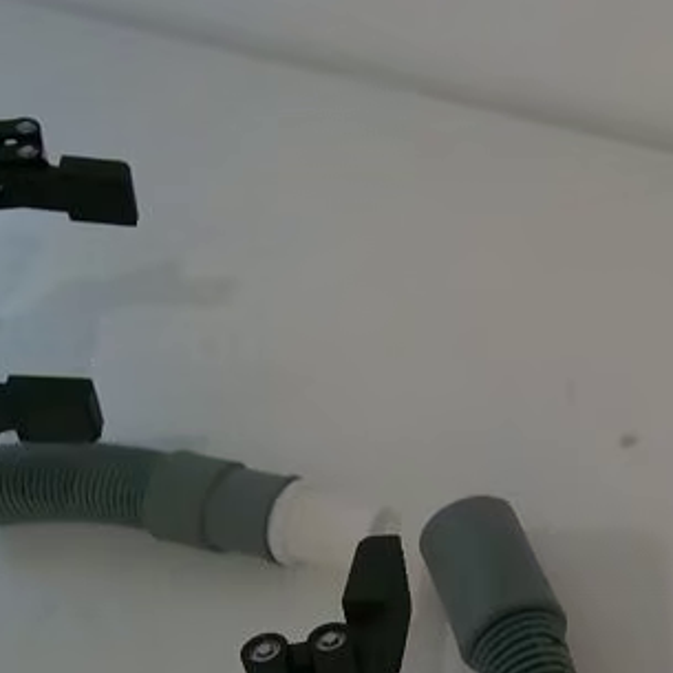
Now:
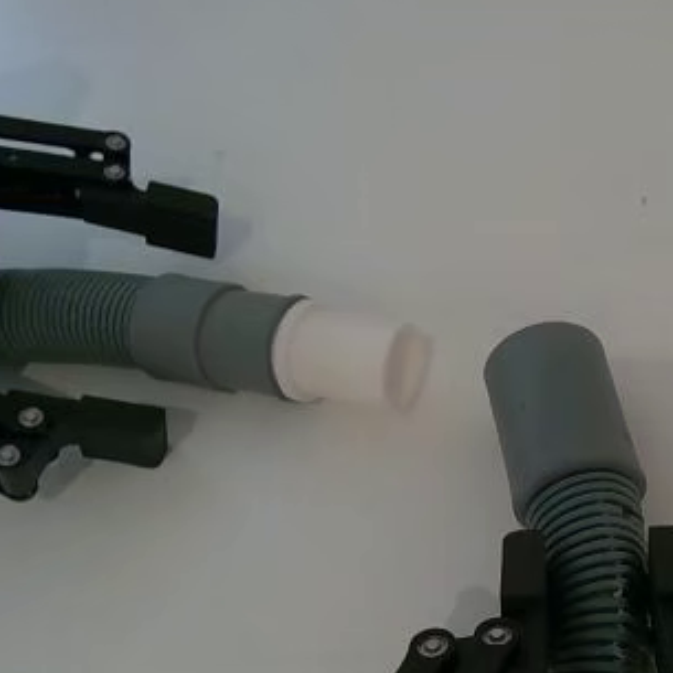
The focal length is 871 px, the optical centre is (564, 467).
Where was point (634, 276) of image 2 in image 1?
[560, 463]
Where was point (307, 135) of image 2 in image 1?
[291, 342]
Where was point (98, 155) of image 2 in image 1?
moved
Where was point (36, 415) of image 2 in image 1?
moved
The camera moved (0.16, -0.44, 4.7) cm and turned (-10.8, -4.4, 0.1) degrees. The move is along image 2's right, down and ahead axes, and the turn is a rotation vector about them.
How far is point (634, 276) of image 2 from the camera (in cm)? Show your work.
Match in image 1: (560, 463)
Lens distortion: small
With the camera's turn undone = (560, 463) rotated by (10.8, 4.4, -0.1) degrees = (628, 296)
Disparity in y = 296 - 276 = 20 px
Pixels from centre = 296 - 467 = -171 px
Depth = (focal length * move down - pixels from centre * move ahead) / disparity = (871 * (-0.44) - (-171) * 4.7) / 20 = (-383.24 - (-803.7)) / 20 = 420.46 / 20 = 21.0 cm
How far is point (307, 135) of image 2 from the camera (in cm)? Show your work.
Match in image 1: (291, 342)
Lens distortion: small
With the camera's turn undone = (291, 342) rotated by (10.8, 4.4, -0.1) degrees = (352, 173)
Disparity in x = 352 - 307 = 45 px
Pixels from centre = 352 - 564 = -212 px
Depth = (focal length * move right - pixels from centre * move ahead) / disparity = (871 * 0.16 - (-212) * 4.7) / 45 = (139.36 - (-996.4)) / 45 = 1135.76 / 45 = 25.2 cm
